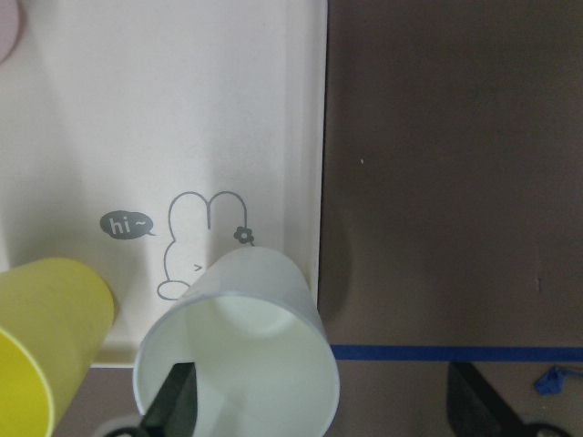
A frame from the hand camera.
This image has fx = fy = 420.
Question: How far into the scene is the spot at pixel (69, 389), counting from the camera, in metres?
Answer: 0.17 m

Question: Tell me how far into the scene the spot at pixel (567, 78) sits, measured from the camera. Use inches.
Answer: 8 in

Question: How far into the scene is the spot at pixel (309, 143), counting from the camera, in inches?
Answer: 8 in

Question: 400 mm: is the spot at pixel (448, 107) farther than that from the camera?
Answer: no

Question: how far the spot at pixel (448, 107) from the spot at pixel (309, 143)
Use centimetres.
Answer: 7 cm

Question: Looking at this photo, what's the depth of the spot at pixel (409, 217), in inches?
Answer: 9 in

